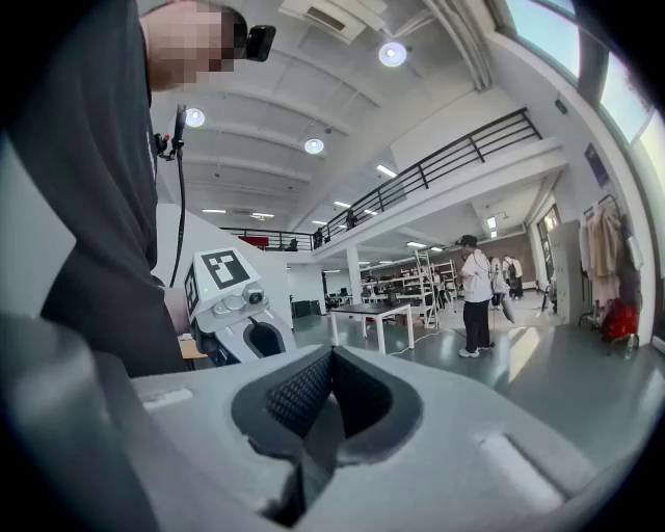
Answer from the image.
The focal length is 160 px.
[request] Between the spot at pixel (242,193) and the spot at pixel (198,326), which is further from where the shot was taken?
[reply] spot at pixel (242,193)
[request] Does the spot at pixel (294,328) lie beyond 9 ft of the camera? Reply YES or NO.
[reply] YES
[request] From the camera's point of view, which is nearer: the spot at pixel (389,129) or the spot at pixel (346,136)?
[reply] spot at pixel (389,129)
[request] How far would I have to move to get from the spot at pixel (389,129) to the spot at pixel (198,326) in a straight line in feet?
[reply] 17.3
